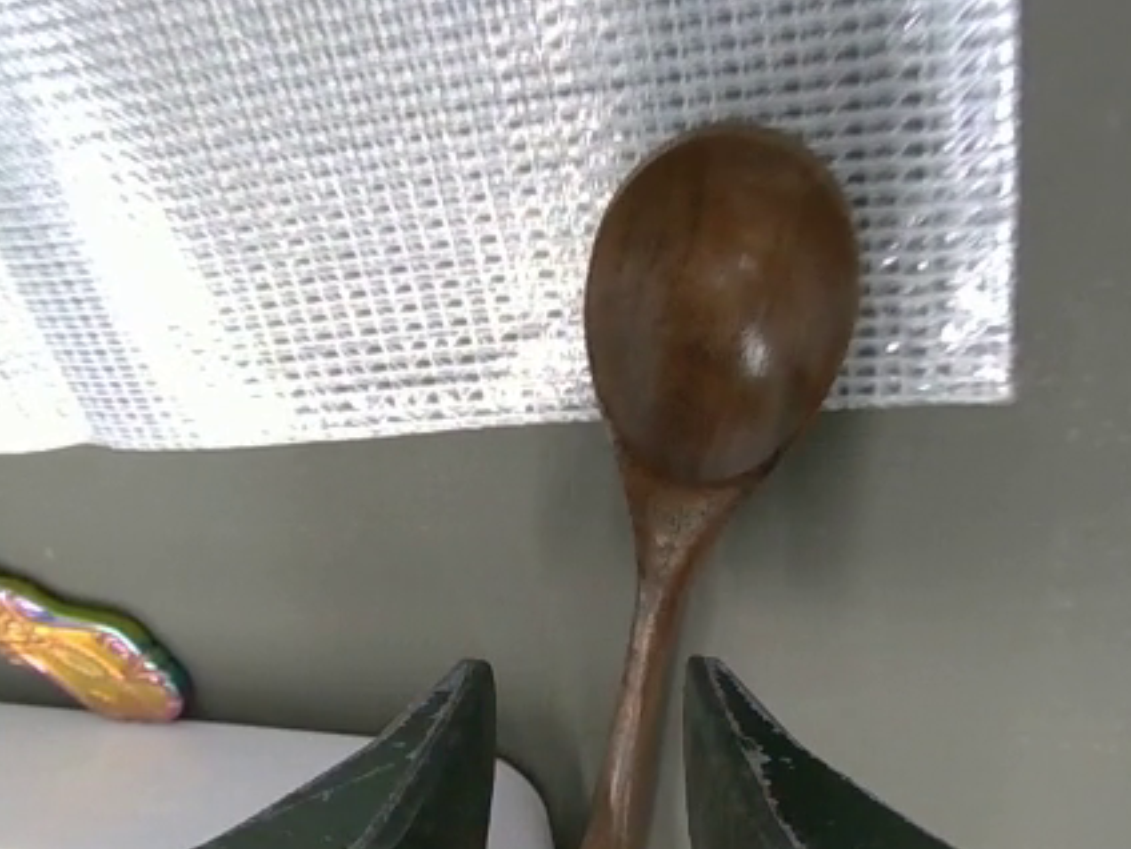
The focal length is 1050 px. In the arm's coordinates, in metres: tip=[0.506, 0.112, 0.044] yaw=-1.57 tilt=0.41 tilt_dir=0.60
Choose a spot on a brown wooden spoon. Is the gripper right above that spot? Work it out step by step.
Brown wooden spoon: pixel (724, 260)
Going straight down, the gripper lands at: (621, 592)
Error right in the image ≈ 0.015 m
Error up in the image ≈ 0.060 m
Image right, in the arm's axes = (cos(yaw), sin(yaw)) = (cos(-1.57), sin(-1.57)) = (0.001, -1.000)
Image up, in the arm's axes = (-sin(yaw), cos(yaw)) = (1.000, 0.001)
Move = error right × image right + error up × image up = 0.015 × (0.001, -1.000) + 0.060 × (1.000, 0.001) = (0.060, -0.015) m
New position = tip + move = (0.506, 0.112) + (0.060, -0.015) = (0.566, 0.097) m
Length of the move = √(0.060² + (-0.015)²) = 0.062 m
Lined up (within 0.02 m)? 0.062 ≥ 0.02, so no
